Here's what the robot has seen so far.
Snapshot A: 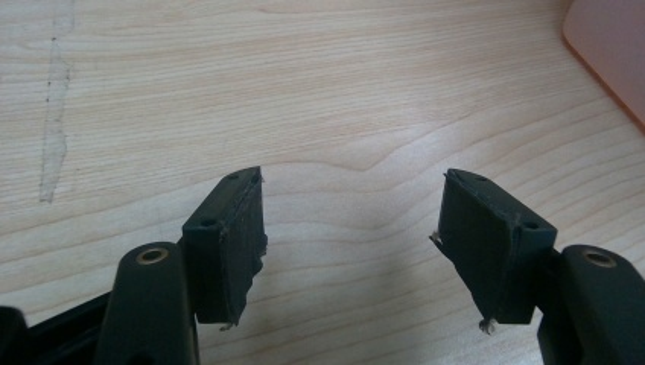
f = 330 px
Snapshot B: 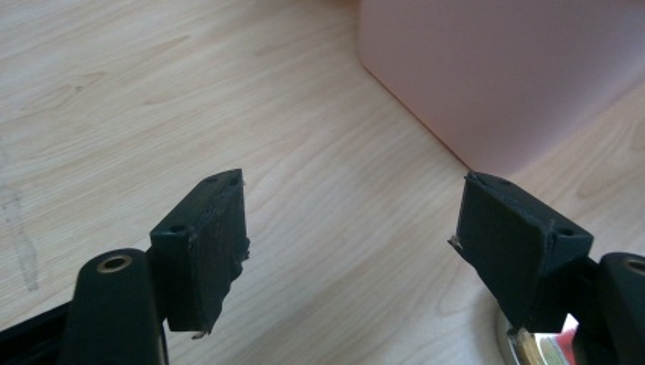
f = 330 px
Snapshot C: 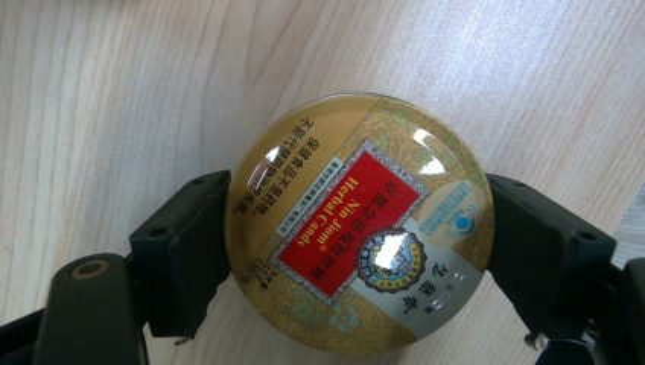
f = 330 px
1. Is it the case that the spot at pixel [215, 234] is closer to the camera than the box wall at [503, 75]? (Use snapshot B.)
yes
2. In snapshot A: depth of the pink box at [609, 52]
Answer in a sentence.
I'd say 0.155 m.
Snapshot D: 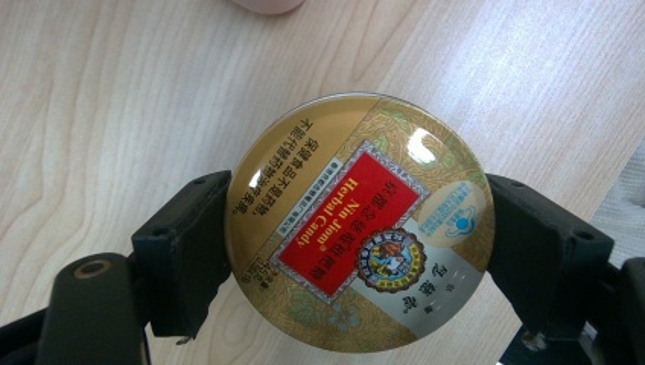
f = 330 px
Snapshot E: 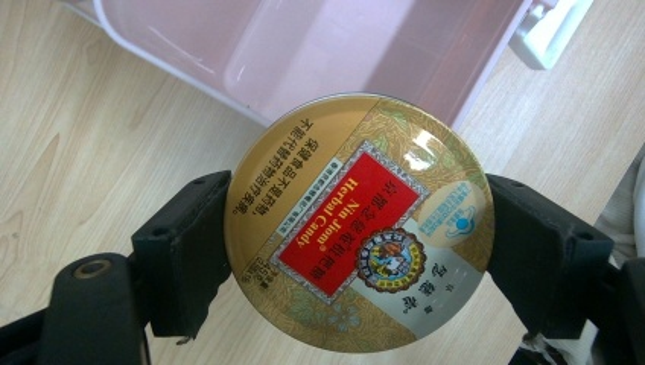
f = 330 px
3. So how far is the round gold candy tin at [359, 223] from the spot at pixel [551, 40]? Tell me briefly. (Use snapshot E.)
Best guess: 0.130 m.
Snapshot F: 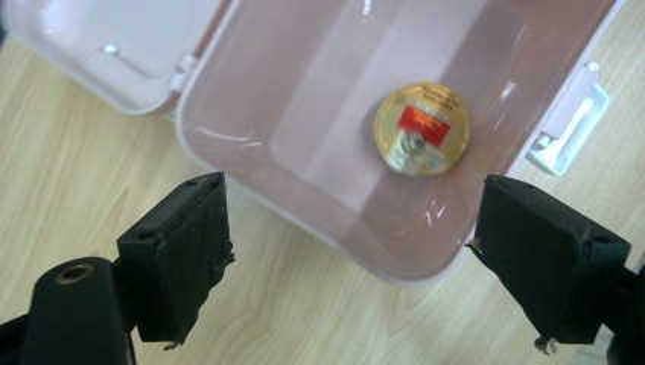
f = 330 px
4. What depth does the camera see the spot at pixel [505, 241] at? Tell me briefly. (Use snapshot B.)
Around 0.081 m.
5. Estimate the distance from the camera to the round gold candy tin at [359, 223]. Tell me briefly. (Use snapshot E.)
Approximately 0.082 m.
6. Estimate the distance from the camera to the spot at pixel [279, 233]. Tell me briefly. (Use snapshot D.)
About 0.083 m from the camera.
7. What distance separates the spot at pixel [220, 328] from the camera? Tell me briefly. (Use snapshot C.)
0.117 m, roughly.
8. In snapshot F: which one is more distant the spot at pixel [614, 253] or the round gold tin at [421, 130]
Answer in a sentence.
I'd go with the round gold tin at [421, 130].
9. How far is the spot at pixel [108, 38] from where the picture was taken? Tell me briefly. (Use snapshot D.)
Looks like 0.156 m.
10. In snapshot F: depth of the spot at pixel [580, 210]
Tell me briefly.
Maybe 0.255 m.
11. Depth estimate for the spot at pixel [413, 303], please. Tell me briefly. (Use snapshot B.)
Looks like 0.174 m.
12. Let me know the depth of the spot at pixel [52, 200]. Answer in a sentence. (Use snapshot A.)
I'd estimate 0.124 m.
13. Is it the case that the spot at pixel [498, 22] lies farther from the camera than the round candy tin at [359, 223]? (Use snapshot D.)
yes
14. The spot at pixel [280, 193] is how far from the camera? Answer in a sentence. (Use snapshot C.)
I'd say 0.076 m.
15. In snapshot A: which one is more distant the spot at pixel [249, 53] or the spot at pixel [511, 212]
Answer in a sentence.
It's the spot at pixel [249, 53].
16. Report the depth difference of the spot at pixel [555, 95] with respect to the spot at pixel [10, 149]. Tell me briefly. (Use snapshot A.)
By about 0.025 m.
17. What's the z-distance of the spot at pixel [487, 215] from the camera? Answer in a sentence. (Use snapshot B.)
That's 0.088 m.
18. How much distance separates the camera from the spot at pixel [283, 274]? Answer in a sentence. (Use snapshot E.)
It's roughly 0.085 m from the lens.
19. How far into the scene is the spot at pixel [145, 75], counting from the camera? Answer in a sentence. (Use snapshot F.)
Its depth is about 0.211 m.
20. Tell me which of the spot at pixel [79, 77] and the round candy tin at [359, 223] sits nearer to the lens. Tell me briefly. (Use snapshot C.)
The round candy tin at [359, 223], I think.
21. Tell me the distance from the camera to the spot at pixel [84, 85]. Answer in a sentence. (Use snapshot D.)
The camera is 0.159 m from the spot at pixel [84, 85].
